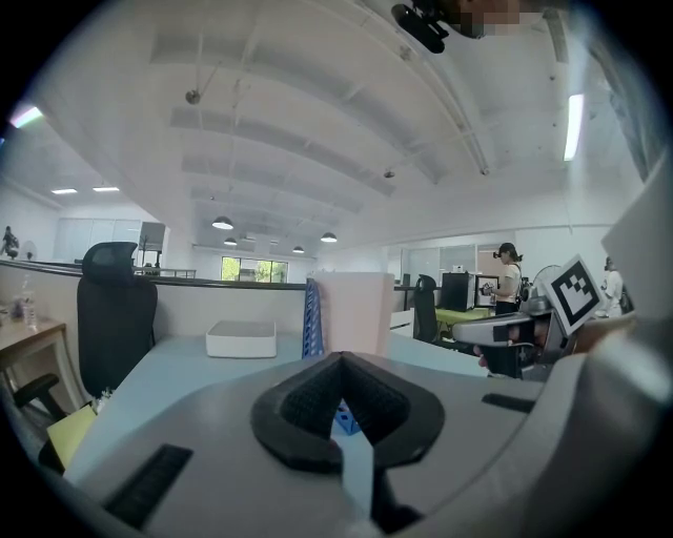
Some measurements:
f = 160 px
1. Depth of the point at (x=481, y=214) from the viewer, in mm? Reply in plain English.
The z-distance from the camera to the point at (x=481, y=214) is 2426 mm.
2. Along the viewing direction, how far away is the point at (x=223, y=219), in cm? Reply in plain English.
From the viewpoint of this photo, the point at (x=223, y=219) is 327.7 cm away.
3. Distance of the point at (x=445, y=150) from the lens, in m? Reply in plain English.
The estimated depth of the point at (x=445, y=150) from the camera is 2.232 m.
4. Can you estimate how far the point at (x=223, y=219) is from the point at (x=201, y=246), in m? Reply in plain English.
The vector from the point at (x=201, y=246) to the point at (x=223, y=219) has a length of 3.004 m.
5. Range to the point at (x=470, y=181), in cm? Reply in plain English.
The distance between the lens and the point at (x=470, y=181) is 252.0 cm.
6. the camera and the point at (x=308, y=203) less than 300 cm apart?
no
